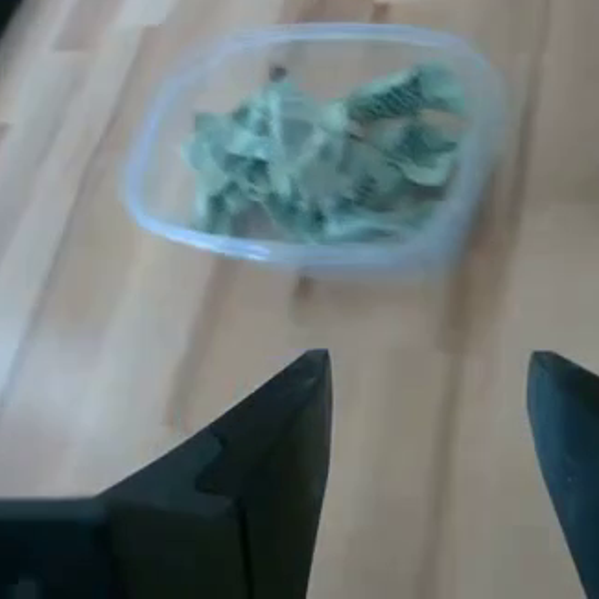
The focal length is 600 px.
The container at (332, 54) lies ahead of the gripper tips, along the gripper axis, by 9 in.
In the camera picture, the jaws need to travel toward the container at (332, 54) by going up.
